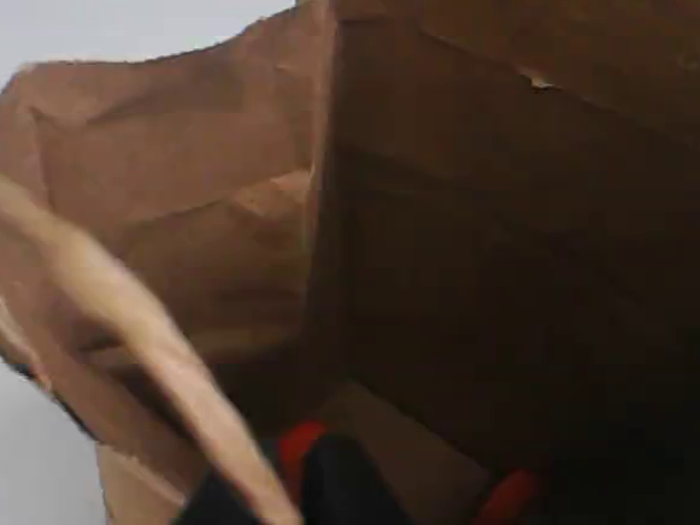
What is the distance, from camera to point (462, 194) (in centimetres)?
34.6

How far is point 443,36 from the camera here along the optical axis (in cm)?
31.7

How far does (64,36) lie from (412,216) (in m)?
0.358

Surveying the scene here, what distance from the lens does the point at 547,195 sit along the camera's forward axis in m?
0.329

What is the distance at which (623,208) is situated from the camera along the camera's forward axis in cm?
31.6

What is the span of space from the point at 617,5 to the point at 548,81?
0.031m

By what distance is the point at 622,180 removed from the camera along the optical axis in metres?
0.312

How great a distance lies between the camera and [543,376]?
1.217ft

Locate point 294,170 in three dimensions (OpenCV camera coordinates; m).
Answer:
(-0.015, -0.025, 0.300)

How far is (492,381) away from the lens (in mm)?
385

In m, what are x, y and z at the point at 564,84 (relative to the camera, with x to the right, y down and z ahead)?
(0.059, -0.049, 0.306)

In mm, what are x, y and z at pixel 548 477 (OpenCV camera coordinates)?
(70, 76, 394)

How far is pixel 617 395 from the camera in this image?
0.357 m

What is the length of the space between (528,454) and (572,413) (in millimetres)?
31

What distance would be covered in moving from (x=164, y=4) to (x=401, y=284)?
1.157 ft

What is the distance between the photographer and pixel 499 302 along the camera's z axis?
363mm
